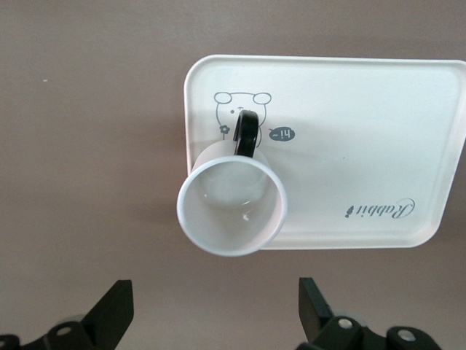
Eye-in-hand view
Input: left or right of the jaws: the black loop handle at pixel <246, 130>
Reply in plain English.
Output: To center on the black loop handle at pixel <246, 130>, the arm must translate right.
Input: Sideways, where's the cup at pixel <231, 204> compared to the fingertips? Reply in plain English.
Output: Compared with the fingertips, the cup at pixel <231, 204> sits off to the side by 0.6 centimetres right.
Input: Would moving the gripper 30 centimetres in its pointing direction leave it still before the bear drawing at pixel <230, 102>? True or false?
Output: false
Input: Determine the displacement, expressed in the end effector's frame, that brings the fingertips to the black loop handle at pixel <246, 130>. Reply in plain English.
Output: Using the gripper's own axes, the move from the fingertips to the black loop handle at pixel <246, 130> is 1.9 centimetres right, 9.5 centimetres up and 7.6 centimetres forward.
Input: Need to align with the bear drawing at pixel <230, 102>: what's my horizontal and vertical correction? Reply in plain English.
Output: The lateral and vertical move bringing the gripper in line with the bear drawing at pixel <230, 102> is 0.5 centimetres right and 12.9 centimetres up.
